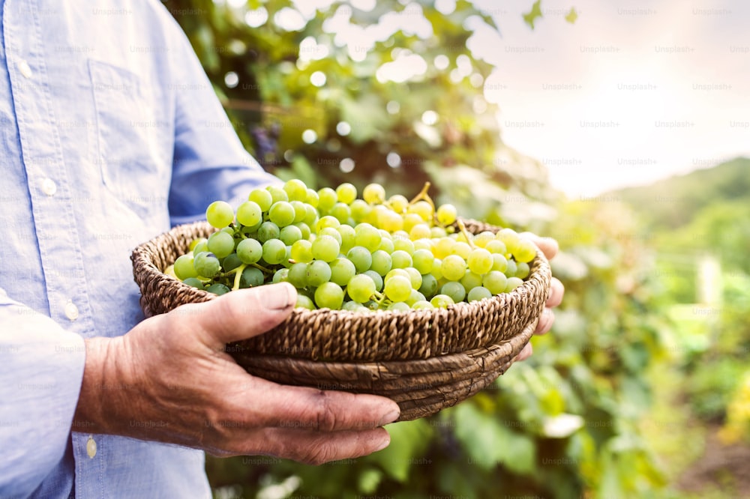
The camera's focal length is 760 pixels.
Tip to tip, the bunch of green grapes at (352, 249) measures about 227 mm.
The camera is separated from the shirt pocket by 554 mm.
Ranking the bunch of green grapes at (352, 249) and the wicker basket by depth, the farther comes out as the bunch of green grapes.
